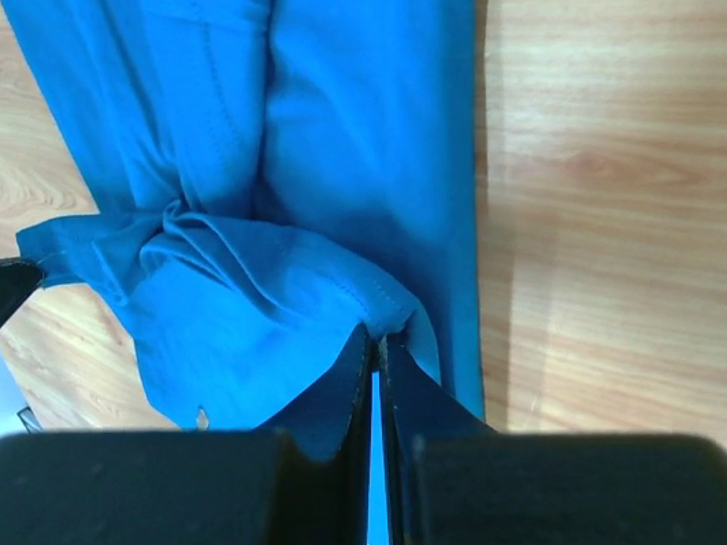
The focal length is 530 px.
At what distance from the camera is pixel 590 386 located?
0.509ft

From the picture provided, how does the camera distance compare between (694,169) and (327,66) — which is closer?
(694,169)

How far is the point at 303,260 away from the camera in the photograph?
16.6cm

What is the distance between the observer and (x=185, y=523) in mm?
31

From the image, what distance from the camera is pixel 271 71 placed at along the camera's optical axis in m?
0.160

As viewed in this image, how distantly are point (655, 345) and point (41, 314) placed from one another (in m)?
0.468

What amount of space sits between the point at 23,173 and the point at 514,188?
12.47 inches

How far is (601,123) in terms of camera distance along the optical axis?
11.8 centimetres

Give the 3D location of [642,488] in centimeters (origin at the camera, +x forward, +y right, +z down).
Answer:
(3.1, 1.7, 1.3)

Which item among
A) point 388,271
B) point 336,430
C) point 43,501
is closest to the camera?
point 43,501

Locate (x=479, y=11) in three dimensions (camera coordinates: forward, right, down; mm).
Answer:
(122, 27, -61)

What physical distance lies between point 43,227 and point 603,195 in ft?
0.763

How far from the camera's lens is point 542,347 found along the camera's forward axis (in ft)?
0.520

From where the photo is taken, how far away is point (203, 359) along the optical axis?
25.8 cm

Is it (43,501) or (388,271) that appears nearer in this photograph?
(43,501)

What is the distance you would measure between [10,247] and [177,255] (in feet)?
0.955

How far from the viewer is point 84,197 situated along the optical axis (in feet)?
0.971

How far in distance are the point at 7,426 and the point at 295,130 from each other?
746 mm

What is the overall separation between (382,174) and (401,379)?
72 mm

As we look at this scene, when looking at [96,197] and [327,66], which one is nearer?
[327,66]

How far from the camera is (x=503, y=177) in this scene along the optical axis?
5.48 inches

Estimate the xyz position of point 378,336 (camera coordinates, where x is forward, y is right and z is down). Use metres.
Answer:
(0.130, 0.004, 0.015)

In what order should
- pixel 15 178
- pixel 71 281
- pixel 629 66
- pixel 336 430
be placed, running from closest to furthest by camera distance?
pixel 336 430 < pixel 629 66 < pixel 71 281 < pixel 15 178
